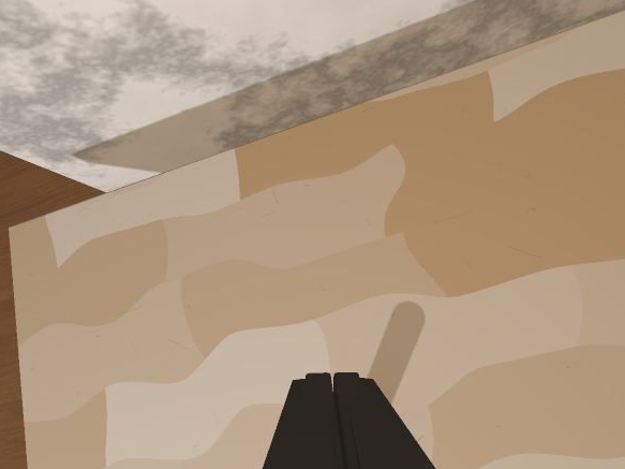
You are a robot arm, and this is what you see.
Along the camera's viewing axis, the spot at (445, 247) is 34.8 centimeters out.
From the lens, the spot at (588, 66) is about 34.7 centimeters away.
The spot at (462, 119) and the spot at (197, 85) are 26.3 centimeters apart.
The actual distance between the spot at (331, 14) and the spot at (588, 66) is close to 21.2 centimeters.
In camera coordinates, the spot at (462, 119) has a depth of 36.2 centimeters.
Between the spot at (445, 247) and the spot at (591, 66), the distance is 17.4 centimeters.
Depth-wise, of the spot at (470, 282) and the spot at (197, 85), the nearer is the spot at (470, 282).
